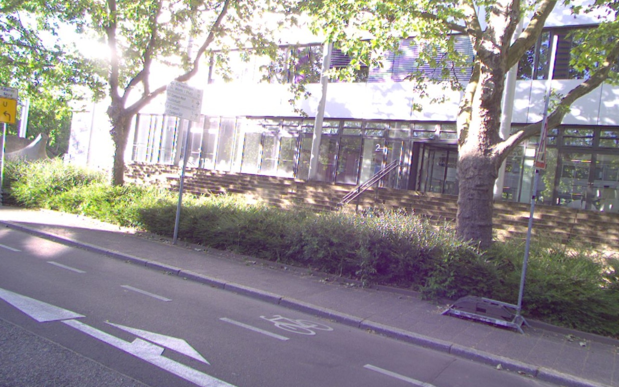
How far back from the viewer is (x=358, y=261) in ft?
29.7

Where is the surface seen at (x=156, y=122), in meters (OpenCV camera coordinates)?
(-9.90, -4.42, 32.42)

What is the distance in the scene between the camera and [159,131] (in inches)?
1307

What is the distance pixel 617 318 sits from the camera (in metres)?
7.12

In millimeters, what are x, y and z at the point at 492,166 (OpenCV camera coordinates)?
(3169, -446, 8470)

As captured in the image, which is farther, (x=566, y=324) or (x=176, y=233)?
(x=176, y=233)

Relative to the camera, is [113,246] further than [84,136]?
No

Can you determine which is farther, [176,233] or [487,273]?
[176,233]

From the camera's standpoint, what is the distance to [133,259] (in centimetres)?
942

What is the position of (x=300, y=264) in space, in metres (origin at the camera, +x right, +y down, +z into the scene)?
(-0.16, 1.36, 9.77)

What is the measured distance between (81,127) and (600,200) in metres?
33.4

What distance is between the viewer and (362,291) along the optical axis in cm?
854

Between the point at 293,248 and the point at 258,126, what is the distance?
19547 millimetres

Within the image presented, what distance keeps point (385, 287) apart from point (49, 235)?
294 inches

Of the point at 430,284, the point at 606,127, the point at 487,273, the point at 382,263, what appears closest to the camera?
the point at 487,273

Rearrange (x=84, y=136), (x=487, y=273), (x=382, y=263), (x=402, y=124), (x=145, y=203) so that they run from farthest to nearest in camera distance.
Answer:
(x=84, y=136)
(x=402, y=124)
(x=145, y=203)
(x=382, y=263)
(x=487, y=273)

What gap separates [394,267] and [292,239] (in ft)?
7.73

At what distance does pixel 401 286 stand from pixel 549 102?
3.75 m

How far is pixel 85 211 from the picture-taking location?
13.6m

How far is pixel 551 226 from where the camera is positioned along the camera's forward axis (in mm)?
14017

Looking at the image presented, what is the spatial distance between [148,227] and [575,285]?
9650 mm

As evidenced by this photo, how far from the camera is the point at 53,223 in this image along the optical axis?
498 inches

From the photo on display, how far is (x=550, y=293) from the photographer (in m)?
7.34
